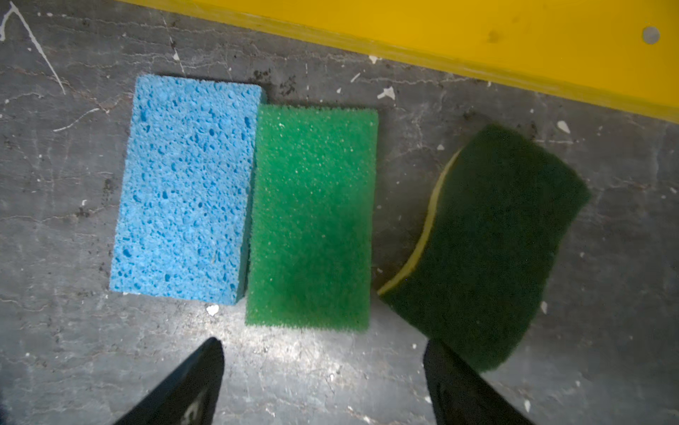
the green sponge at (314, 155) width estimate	66 mm
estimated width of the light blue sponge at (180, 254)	73 mm
